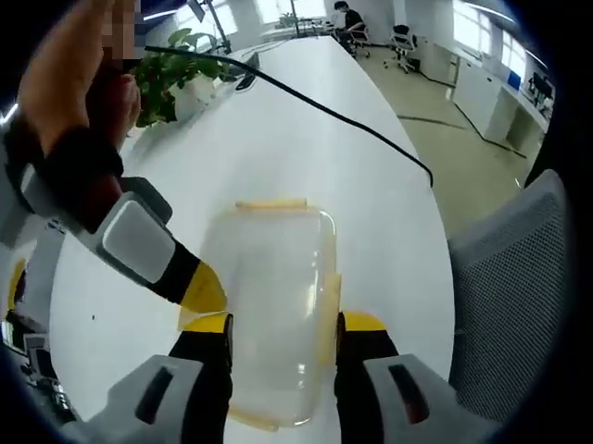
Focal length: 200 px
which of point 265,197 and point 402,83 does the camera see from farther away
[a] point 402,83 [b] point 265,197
a
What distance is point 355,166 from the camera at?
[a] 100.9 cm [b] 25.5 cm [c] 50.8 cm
b
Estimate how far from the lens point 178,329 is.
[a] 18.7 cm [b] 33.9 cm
a
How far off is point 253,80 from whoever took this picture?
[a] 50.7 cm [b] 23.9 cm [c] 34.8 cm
a
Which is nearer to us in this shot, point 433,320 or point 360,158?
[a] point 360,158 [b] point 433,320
b
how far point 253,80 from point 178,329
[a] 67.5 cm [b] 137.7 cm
a
